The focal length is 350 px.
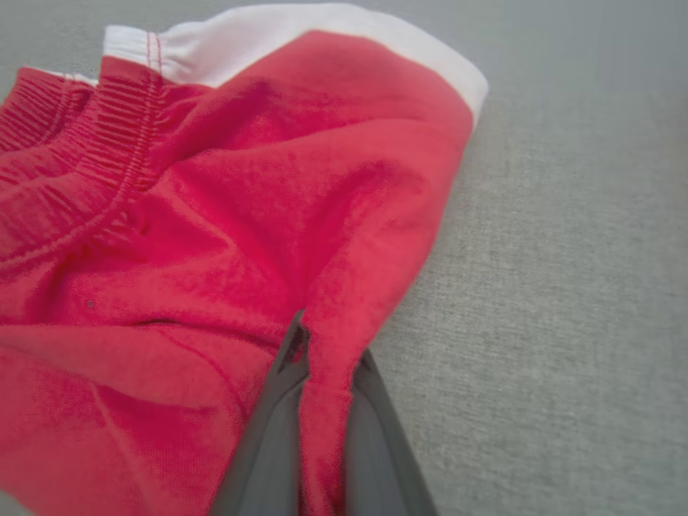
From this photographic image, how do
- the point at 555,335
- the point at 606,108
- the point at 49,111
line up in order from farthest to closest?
the point at 606,108 > the point at 49,111 > the point at 555,335

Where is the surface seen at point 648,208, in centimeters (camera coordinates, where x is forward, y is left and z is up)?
(13.4, -11.1, 1.8)

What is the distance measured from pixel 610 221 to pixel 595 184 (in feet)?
0.058

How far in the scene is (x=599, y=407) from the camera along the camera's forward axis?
98 millimetres

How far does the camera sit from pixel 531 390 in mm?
101

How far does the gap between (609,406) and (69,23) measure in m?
0.396

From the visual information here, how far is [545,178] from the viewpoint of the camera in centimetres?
14.3

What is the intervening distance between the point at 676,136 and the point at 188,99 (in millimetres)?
198

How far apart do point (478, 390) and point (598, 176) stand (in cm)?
10.0

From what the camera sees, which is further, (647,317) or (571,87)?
(571,87)

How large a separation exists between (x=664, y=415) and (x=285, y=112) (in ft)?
0.474

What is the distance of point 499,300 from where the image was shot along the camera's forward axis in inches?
4.55

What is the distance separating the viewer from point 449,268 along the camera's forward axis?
0.122 metres

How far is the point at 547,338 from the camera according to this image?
4.27 inches

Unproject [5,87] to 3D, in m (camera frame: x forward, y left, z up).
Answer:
(0.205, 0.210, 0.107)

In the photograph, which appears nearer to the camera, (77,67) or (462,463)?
(462,463)

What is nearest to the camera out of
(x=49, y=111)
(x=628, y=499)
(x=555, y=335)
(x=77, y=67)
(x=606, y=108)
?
(x=628, y=499)

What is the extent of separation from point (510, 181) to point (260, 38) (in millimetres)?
110

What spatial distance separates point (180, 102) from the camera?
0.128 metres

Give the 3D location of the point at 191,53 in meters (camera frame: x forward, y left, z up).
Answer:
(0.131, 0.057, 0.076)

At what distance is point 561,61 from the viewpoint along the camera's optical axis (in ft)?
0.627

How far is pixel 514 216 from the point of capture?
13.3cm
